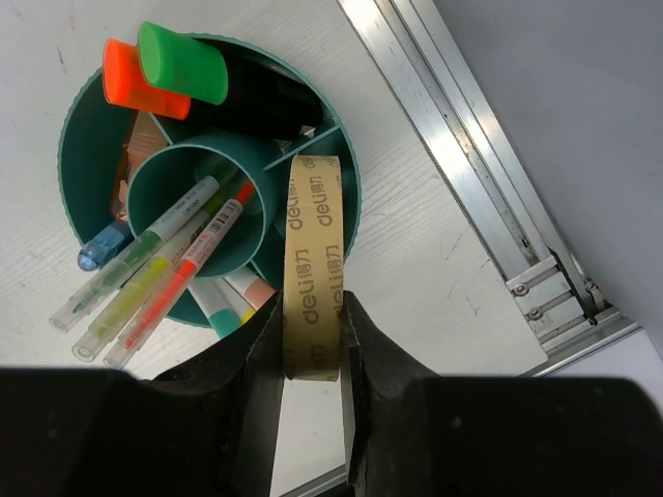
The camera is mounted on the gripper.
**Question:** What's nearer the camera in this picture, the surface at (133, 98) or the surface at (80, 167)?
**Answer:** Should be the surface at (133, 98).

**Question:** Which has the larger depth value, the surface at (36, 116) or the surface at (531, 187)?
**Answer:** The surface at (531, 187) is more distant.

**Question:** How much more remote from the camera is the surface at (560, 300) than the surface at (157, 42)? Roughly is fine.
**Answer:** The surface at (560, 300) is farther by 203 mm.

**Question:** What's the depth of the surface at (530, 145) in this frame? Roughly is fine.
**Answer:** The camera is 286 mm from the surface at (530, 145).

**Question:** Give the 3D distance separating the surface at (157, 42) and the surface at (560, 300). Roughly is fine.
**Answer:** roughly 359 mm

